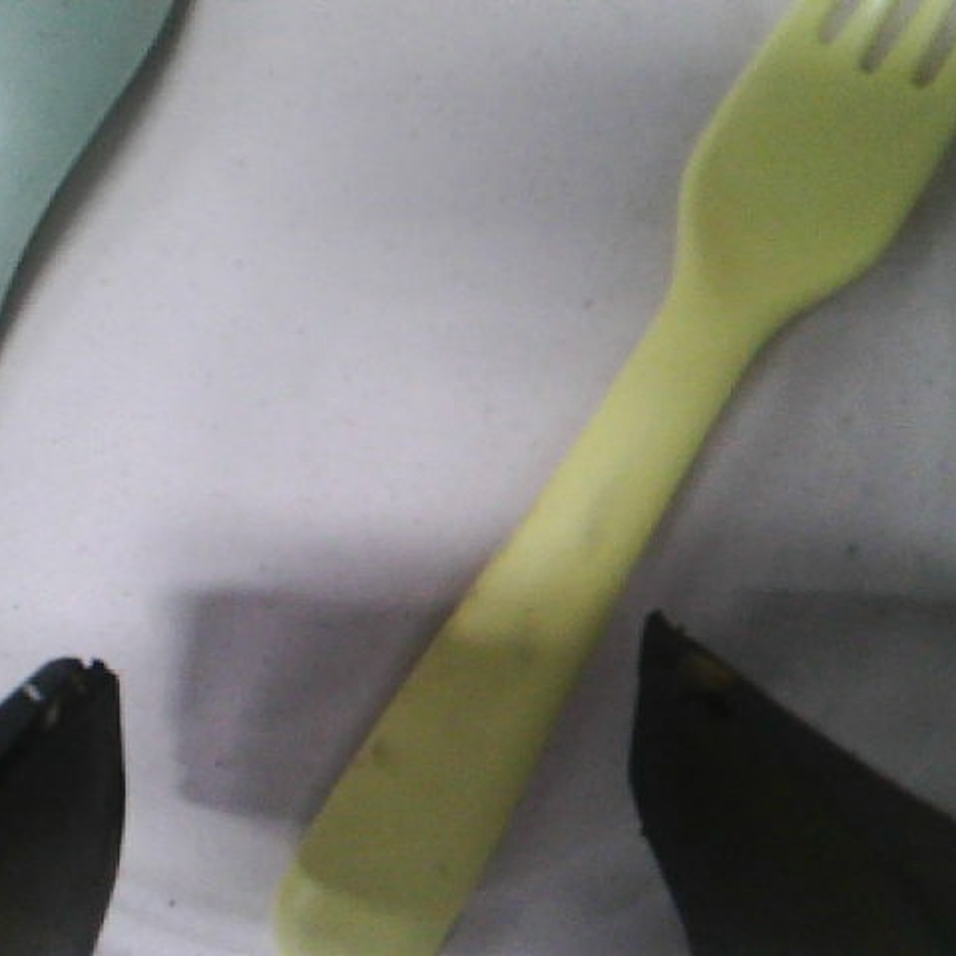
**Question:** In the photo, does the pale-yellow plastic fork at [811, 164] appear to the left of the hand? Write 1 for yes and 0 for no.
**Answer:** 0

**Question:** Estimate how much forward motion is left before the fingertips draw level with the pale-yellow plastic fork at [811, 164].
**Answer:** Around 0.027 metres.

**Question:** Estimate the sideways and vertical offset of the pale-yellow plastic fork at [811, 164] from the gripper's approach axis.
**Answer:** Right: 0.052 metres / up: 0.062 metres.

